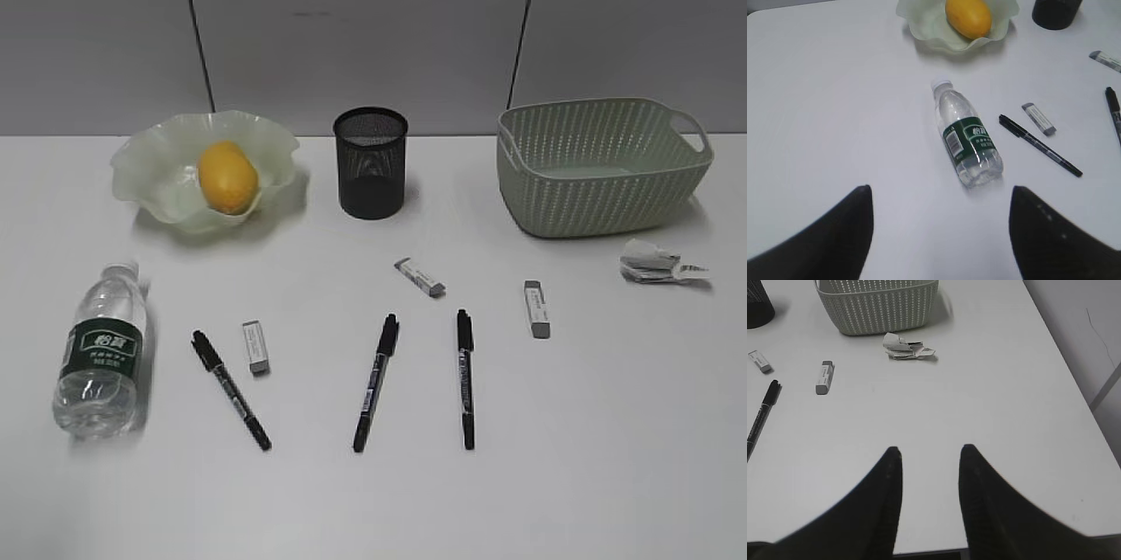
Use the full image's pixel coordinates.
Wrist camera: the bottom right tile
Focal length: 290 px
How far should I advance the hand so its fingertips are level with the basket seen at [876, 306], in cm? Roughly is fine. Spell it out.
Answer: forty-one centimetres
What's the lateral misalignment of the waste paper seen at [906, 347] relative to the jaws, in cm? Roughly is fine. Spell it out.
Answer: four centimetres left
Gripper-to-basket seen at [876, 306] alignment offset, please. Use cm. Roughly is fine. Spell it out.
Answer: eight centimetres left; three centimetres up
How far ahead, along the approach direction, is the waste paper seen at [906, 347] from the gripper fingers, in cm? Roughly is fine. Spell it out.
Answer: thirty-eight centimetres
